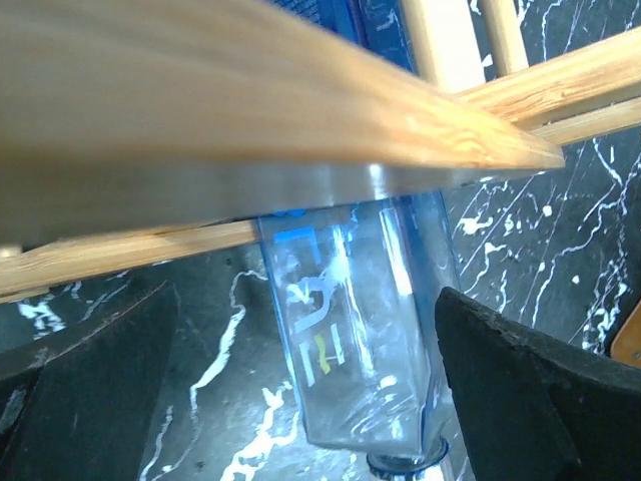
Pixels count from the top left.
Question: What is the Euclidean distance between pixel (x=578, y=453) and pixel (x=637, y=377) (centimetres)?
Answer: 1.9

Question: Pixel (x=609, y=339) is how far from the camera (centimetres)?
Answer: 28.7

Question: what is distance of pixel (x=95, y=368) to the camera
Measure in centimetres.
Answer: 9.3

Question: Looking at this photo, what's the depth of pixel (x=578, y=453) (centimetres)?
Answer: 7.1

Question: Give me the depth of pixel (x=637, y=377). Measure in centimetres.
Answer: 7.7

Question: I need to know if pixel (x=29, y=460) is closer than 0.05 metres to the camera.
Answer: no

